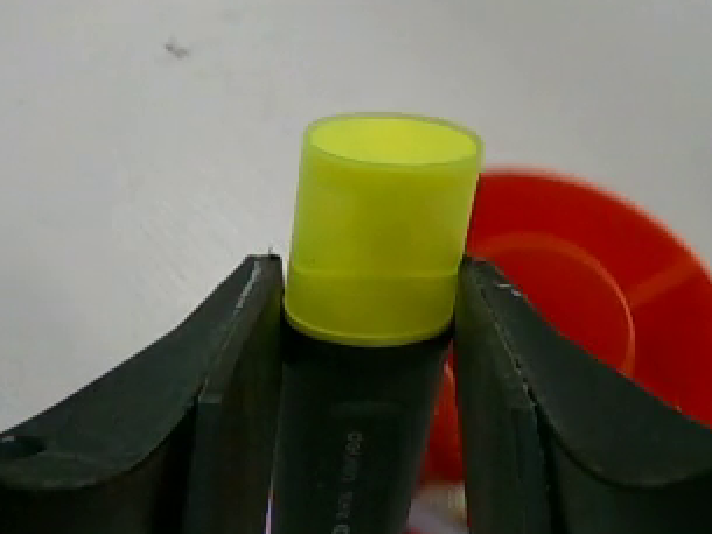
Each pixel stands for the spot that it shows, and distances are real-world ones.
Query: Report the point-to-point distance between the spot at 423,113 and the spot at 82,306. Answer in a sentence.
Result: The spot at 82,306 lies at a distance from the spot at 423,113 of about 19.5 cm.
Query: Calculate the distance from the spot at 64,180 to the spot at 575,320. Answer in a sentence.
Result: The segment joining the spot at 64,180 and the spot at 575,320 has a length of 26.7 cm.
Query: Could you work out the distance between the spot at 332,50 and the spot at 612,92? Answer in a sentence.
Result: Between the spot at 332,50 and the spot at 612,92, the distance is 15.0 cm.
Query: How far does the spot at 64,180 lie from the point of view of this shot? Answer in a sentence.
Result: Along the camera's viewing axis, the spot at 64,180 is 45.2 cm out.
Query: I'd like the distance from the camera to the spot at 26,285. Tell me briefly.
Result: The depth of the spot at 26,285 is 42.6 cm.
